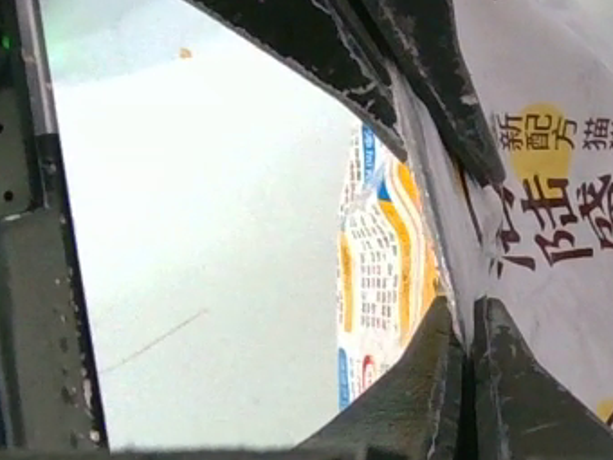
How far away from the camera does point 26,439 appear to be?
486mm

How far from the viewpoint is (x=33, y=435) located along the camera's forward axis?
48.4 cm

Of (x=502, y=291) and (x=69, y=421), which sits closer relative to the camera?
(x=502, y=291)

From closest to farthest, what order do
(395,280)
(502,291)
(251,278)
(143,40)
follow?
(502,291) < (395,280) < (251,278) < (143,40)

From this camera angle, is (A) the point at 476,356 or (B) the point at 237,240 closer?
(A) the point at 476,356

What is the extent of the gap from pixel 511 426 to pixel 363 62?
6.0 centimetres

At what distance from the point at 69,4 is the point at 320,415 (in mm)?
280

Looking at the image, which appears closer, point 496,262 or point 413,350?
point 413,350

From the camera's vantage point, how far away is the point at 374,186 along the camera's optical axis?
0.636ft

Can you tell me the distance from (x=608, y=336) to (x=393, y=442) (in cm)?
11.5

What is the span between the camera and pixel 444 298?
0.442 ft

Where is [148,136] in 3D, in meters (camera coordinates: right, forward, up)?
(-0.086, 0.469, 0.053)

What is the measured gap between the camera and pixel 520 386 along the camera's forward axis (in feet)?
0.31

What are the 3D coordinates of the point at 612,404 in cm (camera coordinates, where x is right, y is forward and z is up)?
(6.8, 16.5, -4.0)

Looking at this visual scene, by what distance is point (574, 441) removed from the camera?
0.08 m

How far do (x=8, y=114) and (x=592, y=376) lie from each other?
1.341ft

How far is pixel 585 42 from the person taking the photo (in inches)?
8.14

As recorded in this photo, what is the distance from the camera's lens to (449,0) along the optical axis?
0.363 feet

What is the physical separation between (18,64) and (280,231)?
18.6 cm

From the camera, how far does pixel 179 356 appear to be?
0.46m

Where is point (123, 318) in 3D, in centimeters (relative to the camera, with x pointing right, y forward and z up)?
(-10.0, 47.0, -5.0)

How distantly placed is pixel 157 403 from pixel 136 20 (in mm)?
218

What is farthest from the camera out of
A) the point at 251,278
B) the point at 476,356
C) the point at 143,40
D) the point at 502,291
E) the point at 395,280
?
the point at 143,40
